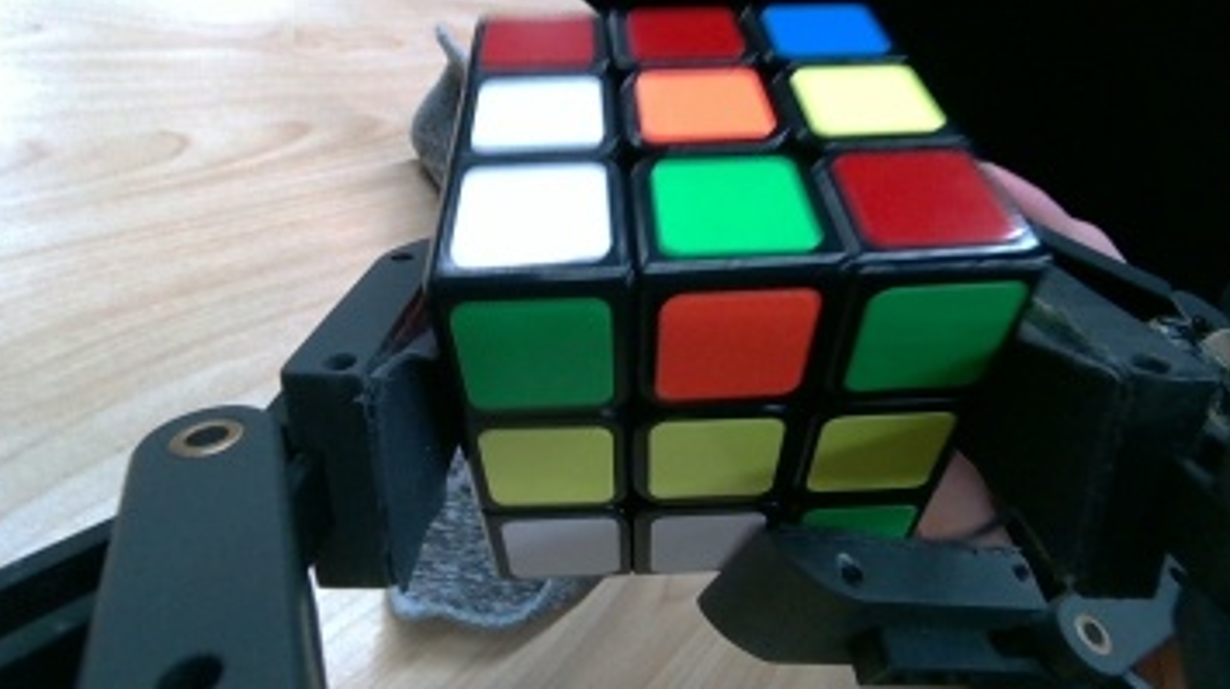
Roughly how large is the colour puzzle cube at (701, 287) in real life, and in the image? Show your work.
Actual size ≈ 5.6 cm
Opposite edges: (427, 299), (1040, 273)
Apparent size = √((1040 - 427)² + (299 - 273)²) = 614 px
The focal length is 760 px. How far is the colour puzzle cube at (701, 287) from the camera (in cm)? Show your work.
Distance from the camera = focal length × actual size / apparent size = 760 × 5.6 / 614 = 6.9 cm
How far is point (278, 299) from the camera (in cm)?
23.2
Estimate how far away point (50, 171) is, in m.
0.221
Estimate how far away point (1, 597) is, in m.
0.060
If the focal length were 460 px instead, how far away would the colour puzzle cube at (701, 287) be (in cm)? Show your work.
Distance from the camera = focal length × actual size / apparent size = 460 × 5.6 / 614 = 4.2 cm
